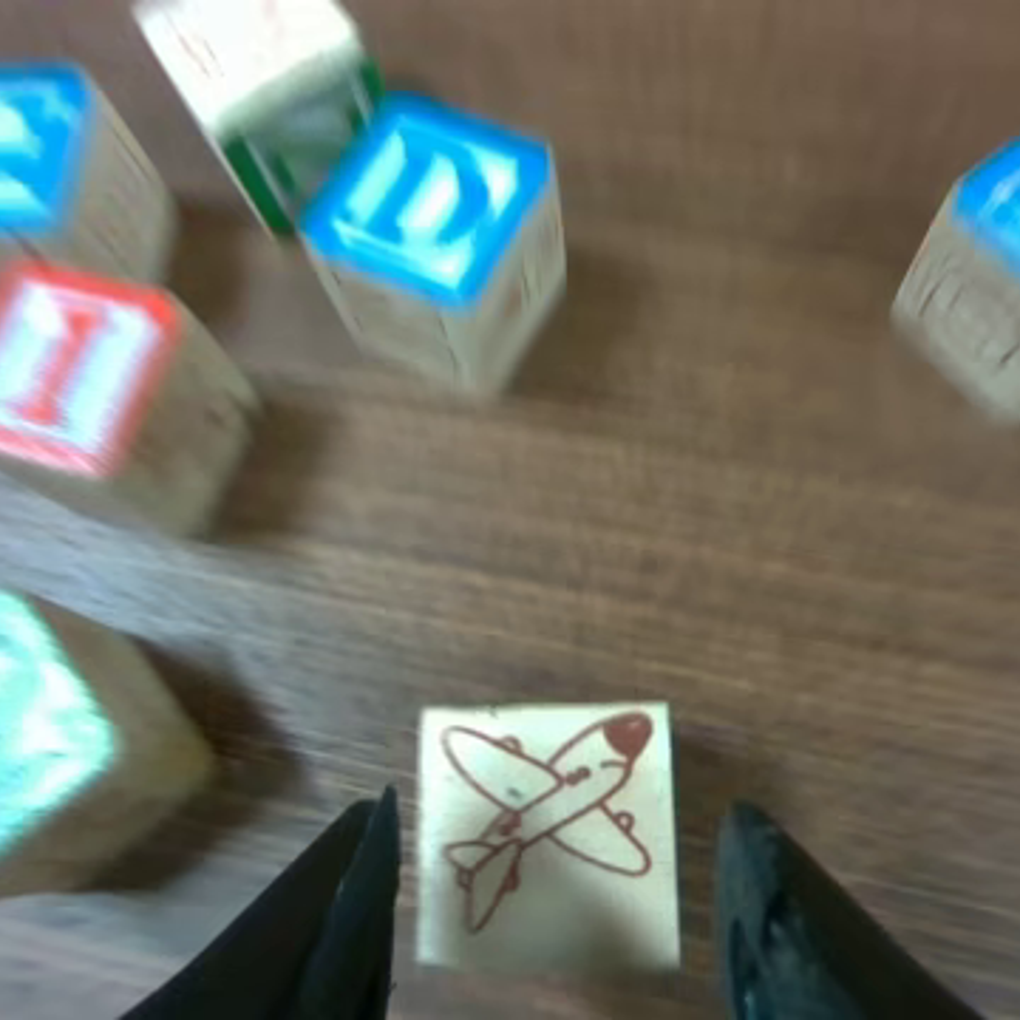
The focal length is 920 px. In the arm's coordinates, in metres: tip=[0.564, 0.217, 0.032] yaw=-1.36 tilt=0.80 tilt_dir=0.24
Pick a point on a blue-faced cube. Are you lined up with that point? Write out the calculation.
Blue-faced cube: pixel (432, 222)
Spot straight below the gripper: (559, 845)
Error right in the image ≈ -0.019 m
Error up in the image ≈ 0.087 m
Image right, in the arm's axes = (cos(yaw), sin(yaw)) = (cos(-1.36), sin(-1.36)) = (0.209, -0.978)
Image up, in the arm's axes = (-sin(yaw), cos(yaw)) = (0.978, 0.209)
Move = error right × image right + error up × image up = -0.019 × (0.209, -0.978) + 0.087 × (0.978, 0.209) = (0.081, 0.037) m
New position = tip + move = (0.564, 0.217) + (0.081, 0.037) = (0.645, 0.254) m
Length of the move = √(0.081² + 0.037²) = 0.089 m
Lined up (within 0.02 m)? 0.089 ≥ 0.02, so no
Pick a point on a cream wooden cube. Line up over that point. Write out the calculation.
Cream wooden cube: pixel (97, 395)
Spot straight below the gripper: (559, 845)
Error right in the image ≈ -0.067 m
Error up in the image ≈ 0.060 m
Image right, in the arm's axes = (cos(yaw), sin(yaw)) = (cos(-1.36), sin(-1.36)) = (0.209, -0.978)
Image up, in the arm's axes = (-sin(yaw), cos(yaw)) = (0.978, 0.209)
Move = error right × image right + error up × image up = -0.067 × (0.209, -0.978) + 0.060 × (0.978, 0.209) = (0.045, 0.078) m
New position = tip + move = (0.564, 0.217) + (0.045, 0.078) = (0.609, 0.295) m
Length of the move = √(0.045² + 0.078²) = 0.090 m
Lined up already (within 0.02 m)? 0.090 ≥ 0.02, so no
